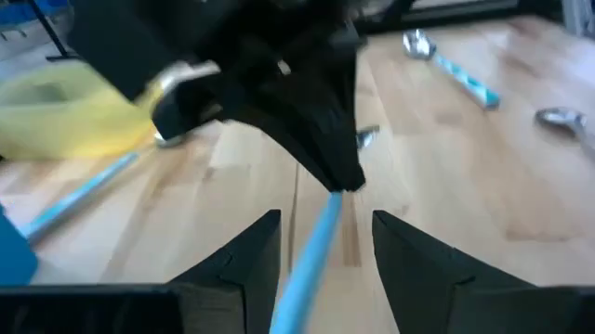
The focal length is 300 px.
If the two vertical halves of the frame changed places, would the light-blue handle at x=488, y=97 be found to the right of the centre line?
no
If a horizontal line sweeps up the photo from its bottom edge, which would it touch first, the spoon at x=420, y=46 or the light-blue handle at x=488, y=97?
the light-blue handle
